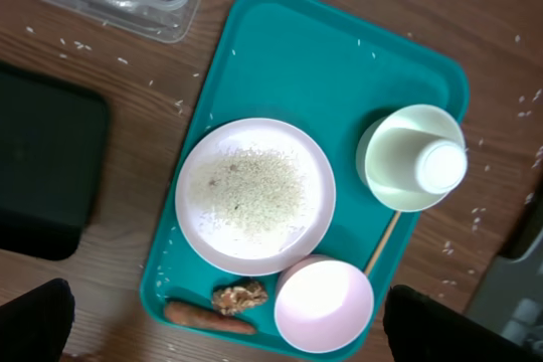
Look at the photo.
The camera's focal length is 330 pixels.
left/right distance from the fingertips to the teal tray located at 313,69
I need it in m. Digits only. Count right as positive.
+0.097
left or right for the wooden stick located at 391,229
right
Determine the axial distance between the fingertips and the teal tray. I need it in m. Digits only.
0.327
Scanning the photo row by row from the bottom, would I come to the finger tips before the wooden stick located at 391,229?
yes
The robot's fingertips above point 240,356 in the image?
yes
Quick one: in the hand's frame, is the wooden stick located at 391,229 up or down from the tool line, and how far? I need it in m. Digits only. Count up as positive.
-0.168
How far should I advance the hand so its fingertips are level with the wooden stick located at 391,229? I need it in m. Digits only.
0.280
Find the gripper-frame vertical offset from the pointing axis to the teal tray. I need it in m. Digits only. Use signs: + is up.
+0.022
